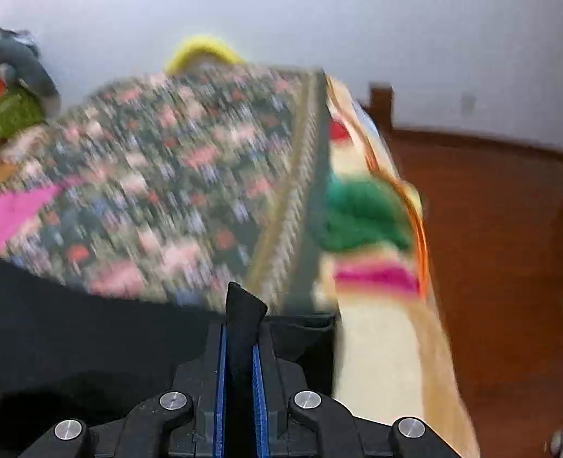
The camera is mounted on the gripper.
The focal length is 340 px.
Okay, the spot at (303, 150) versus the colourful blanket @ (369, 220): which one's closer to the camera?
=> The colourful blanket @ (369, 220).
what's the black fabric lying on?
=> It's lying on the floral-patterned fabric.
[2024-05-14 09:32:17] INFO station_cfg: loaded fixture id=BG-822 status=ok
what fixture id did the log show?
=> BG-822
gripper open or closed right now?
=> It looks closed, with the fingers together around a bit of black fabric.
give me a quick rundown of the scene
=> A gripper is at the bottom of the view, over black fabric that lies on a floral-patterned cover. Green, pink and orange patches show on a cream fabric along the right edge, with a reddish-brown floor beyond. A pale wall runs across the back, and the background is blurry.
